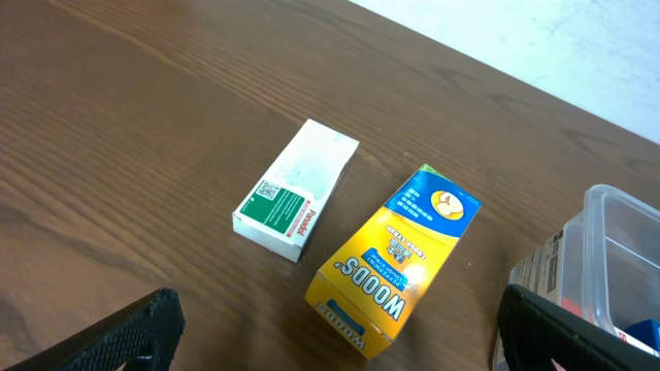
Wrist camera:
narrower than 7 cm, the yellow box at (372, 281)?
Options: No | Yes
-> Yes
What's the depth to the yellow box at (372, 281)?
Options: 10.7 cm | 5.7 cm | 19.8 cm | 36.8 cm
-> 19.8 cm
